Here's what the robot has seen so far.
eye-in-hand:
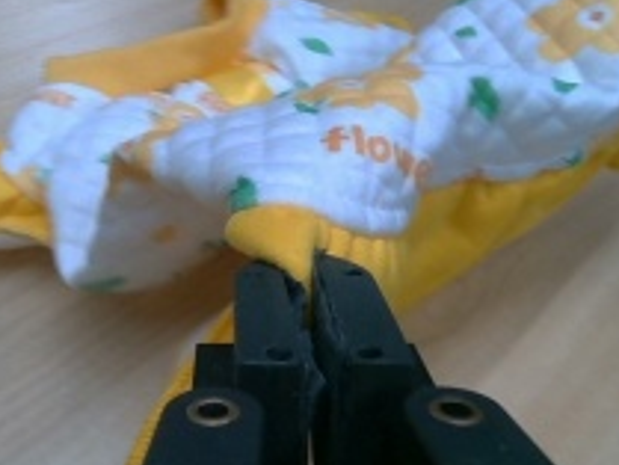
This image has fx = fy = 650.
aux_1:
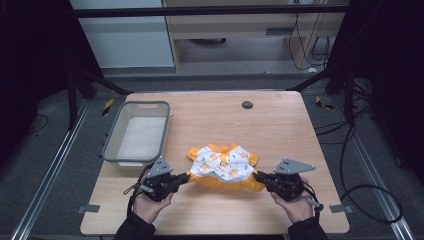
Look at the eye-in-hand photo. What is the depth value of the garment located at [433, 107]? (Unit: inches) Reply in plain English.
The distance between the lens and the garment located at [433, 107] is 6.3 inches.
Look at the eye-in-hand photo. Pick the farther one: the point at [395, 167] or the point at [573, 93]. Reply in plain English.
Looking at the point at [395, 167] and the point at [573, 93], the one further back is the point at [573, 93].
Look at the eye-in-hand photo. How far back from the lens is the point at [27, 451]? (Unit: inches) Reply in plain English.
The range from the camera to the point at [27, 451] is 6.8 inches.
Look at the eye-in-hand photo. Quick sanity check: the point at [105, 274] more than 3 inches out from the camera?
yes
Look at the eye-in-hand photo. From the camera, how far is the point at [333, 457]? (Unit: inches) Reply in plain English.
The camera is separated from the point at [333, 457] by 3.2 inches.
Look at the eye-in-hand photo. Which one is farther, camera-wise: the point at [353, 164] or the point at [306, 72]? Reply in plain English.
Looking at the point at [353, 164] and the point at [306, 72], the one further back is the point at [306, 72].
